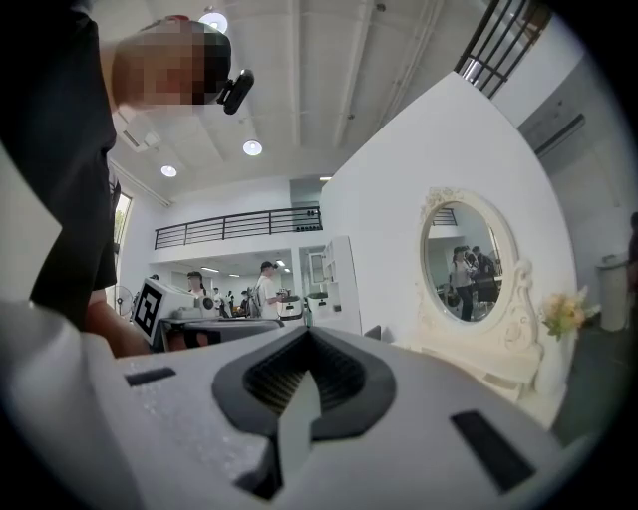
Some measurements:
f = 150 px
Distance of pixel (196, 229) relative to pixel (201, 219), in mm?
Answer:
452 mm
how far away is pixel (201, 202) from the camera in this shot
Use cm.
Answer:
486.5 cm
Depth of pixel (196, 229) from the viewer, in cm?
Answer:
448.4 cm
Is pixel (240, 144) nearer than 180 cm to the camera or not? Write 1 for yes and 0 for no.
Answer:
0
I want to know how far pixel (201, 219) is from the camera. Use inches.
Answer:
184.9 in
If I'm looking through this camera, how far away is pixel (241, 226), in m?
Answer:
4.544 m
